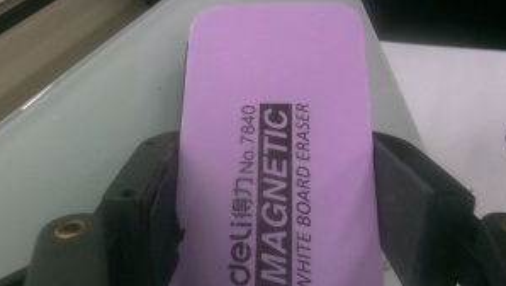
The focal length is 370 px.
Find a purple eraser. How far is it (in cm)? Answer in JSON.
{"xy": [277, 280], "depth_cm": 7.5}
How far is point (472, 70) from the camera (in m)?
0.461
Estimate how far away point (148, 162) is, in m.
0.077
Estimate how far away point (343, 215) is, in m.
0.080
